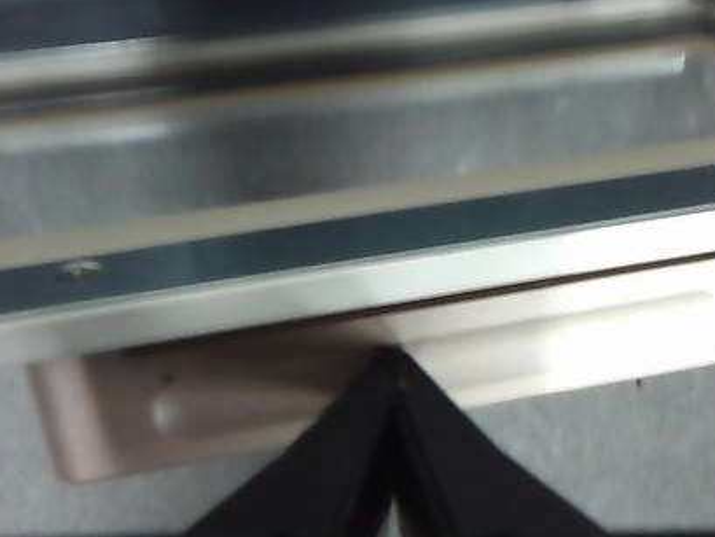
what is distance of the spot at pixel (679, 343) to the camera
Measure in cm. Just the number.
14.6

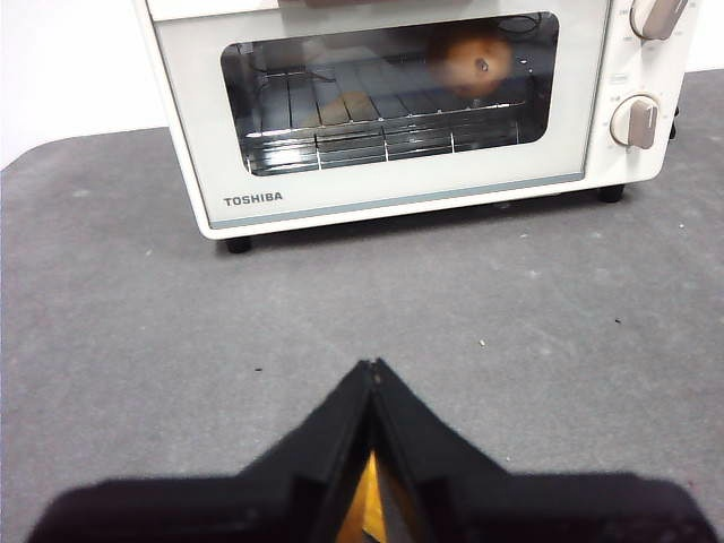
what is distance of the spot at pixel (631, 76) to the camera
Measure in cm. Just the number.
36.0

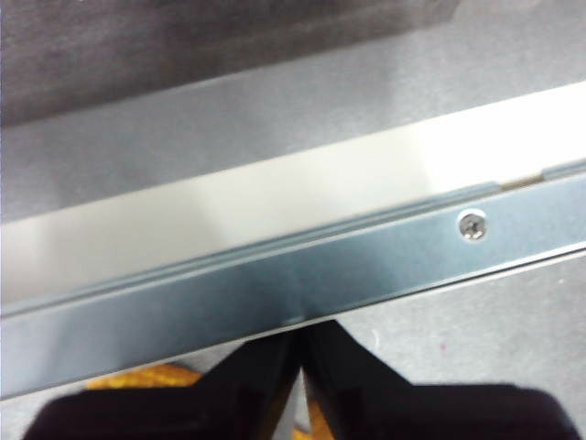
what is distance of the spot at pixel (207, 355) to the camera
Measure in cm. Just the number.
19.4

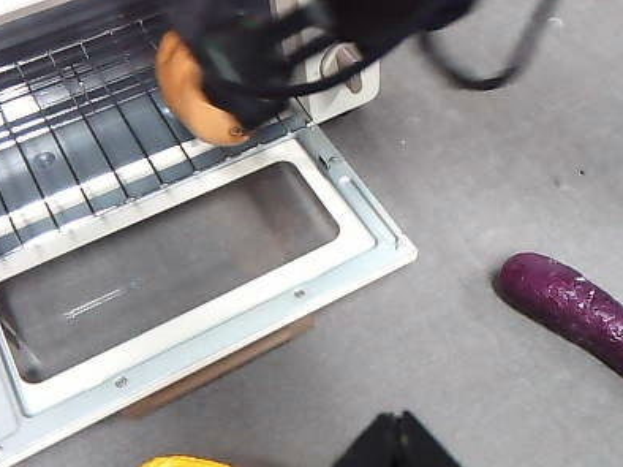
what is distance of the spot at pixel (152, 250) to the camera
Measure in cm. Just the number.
56.2

